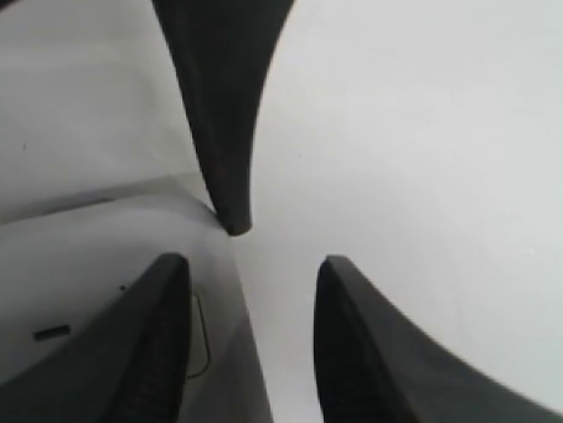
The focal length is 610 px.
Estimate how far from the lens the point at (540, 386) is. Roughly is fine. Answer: 16 cm
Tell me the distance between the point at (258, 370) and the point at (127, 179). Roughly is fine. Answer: 6 cm
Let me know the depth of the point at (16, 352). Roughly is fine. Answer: 12 cm
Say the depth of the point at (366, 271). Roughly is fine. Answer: 16 cm
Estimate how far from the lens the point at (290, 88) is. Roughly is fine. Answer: 17 cm
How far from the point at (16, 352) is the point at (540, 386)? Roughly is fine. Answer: 12 cm
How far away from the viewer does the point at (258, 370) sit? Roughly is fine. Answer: 13 cm
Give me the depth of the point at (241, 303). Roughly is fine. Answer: 13 cm
